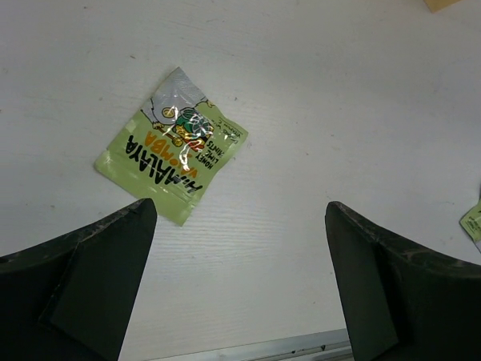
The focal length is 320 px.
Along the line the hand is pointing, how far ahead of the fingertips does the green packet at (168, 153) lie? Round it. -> 10 cm.
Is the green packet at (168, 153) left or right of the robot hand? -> Left.
